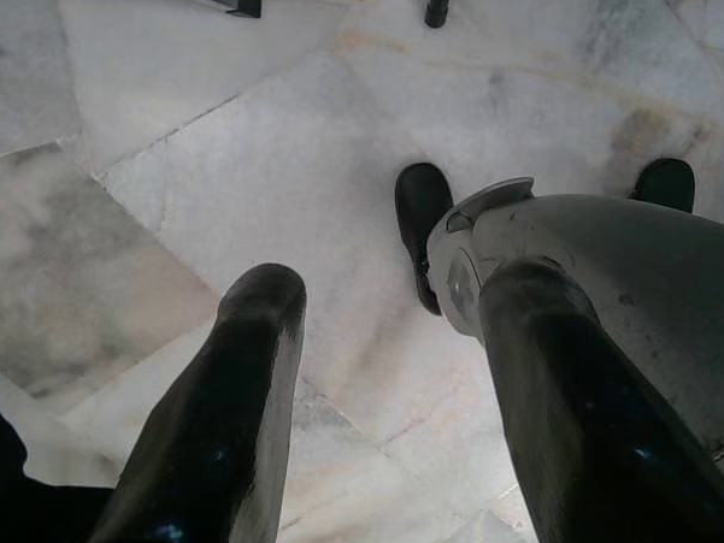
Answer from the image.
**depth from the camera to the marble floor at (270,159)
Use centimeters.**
About 59.8 centimetres

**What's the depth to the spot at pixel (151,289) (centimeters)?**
About 63.5 centimetres

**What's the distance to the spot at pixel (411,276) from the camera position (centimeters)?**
About 63.3 centimetres

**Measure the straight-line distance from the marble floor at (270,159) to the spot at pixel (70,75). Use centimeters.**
About 25.5 centimetres

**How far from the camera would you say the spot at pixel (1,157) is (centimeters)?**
About 59.2 centimetres

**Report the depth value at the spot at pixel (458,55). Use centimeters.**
About 57.0 centimetres

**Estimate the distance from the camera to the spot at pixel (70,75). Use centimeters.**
About 56.9 centimetres

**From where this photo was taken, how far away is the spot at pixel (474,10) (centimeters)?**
About 55.6 centimetres

